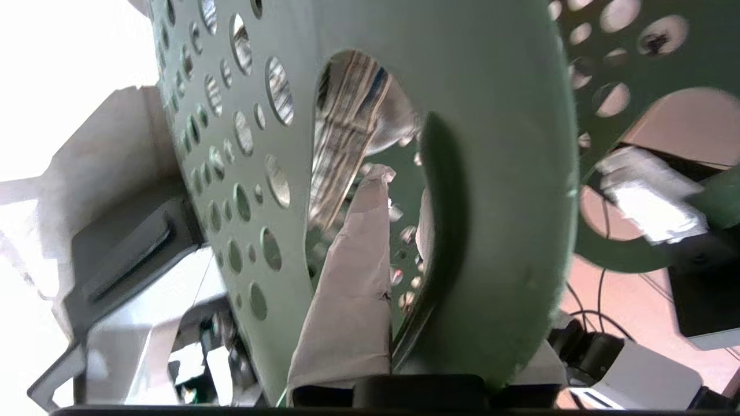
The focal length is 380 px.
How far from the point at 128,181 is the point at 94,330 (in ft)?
0.833

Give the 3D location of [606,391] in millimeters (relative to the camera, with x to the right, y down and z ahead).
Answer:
(288, 218, 451)

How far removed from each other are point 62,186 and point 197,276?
306 millimetres

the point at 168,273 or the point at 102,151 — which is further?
the point at 102,151

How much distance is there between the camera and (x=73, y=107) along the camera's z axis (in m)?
0.469

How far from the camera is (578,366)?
46.7 centimetres

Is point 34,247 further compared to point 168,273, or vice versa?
point 34,247

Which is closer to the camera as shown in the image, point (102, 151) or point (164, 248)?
point (164, 248)

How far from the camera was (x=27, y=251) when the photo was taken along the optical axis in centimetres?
54.6

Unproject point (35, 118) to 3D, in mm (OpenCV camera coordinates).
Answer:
(-412, -116, 461)

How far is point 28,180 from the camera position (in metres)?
0.501

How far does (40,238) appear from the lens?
1.794 feet

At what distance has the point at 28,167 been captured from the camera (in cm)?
49.2

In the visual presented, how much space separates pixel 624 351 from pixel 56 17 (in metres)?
0.753

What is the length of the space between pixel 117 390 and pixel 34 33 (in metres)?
0.404

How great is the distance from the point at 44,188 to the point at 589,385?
0.764 m

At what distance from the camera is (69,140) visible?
49.1 cm

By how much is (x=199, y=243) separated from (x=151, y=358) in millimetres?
165

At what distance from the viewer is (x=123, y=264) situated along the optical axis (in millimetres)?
382

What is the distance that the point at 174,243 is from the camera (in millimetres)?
363

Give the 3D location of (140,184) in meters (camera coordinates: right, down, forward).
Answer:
(-0.355, -0.042, 0.579)
